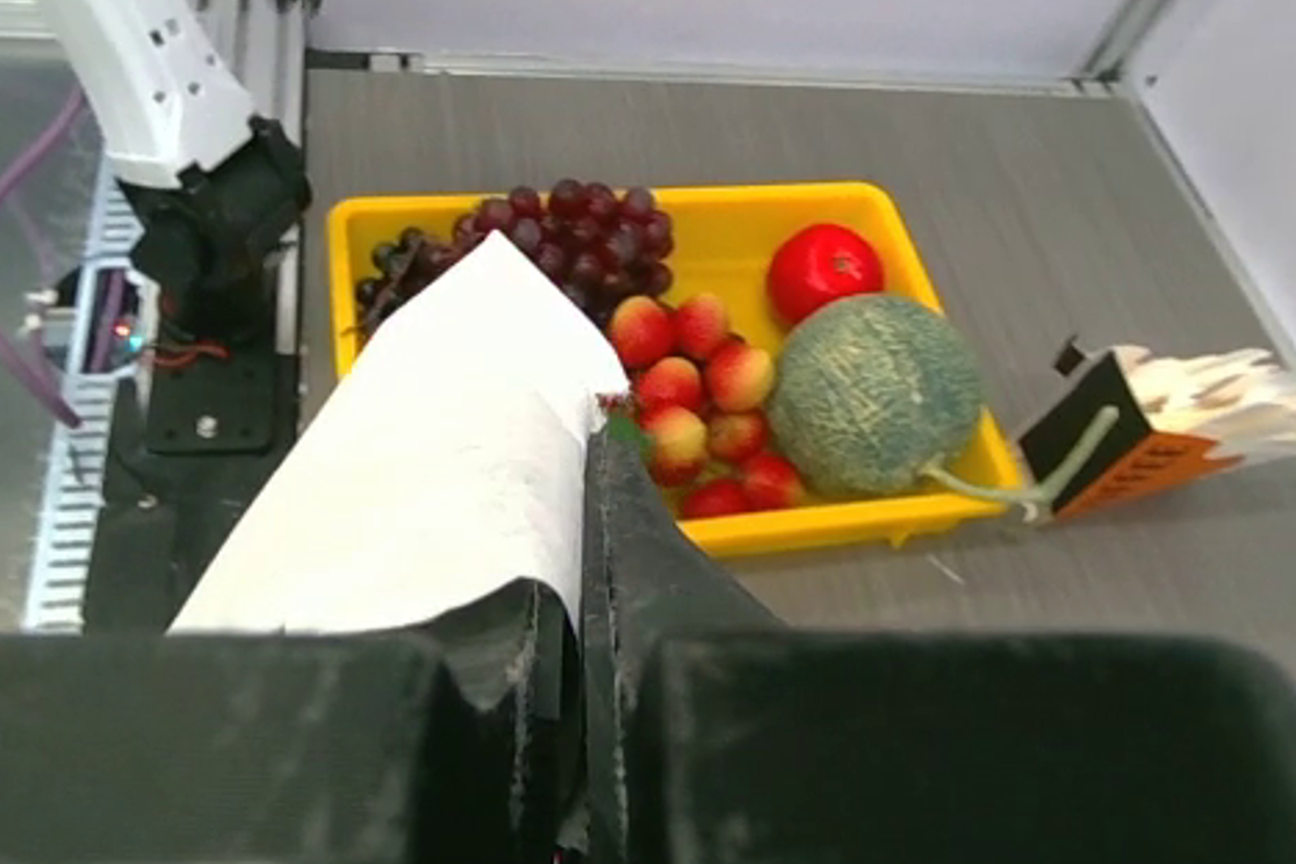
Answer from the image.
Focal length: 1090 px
<question>Planning a pinch grasp: is the melon near (876, 400) narrower than the 6 cm finger gap? (yes/no)</question>
<answer>No</answer>
<question>From where the camera stands, is the melon near (876, 400) or the paper near (433, 447) closer?</question>
<answer>The paper</answer>
<question>How far would I have to move to get from the paper near (433, 447) to the melon near (876, 400) in a straight line (cm)? No need to be exact.</question>
<answer>About 47 cm</answer>
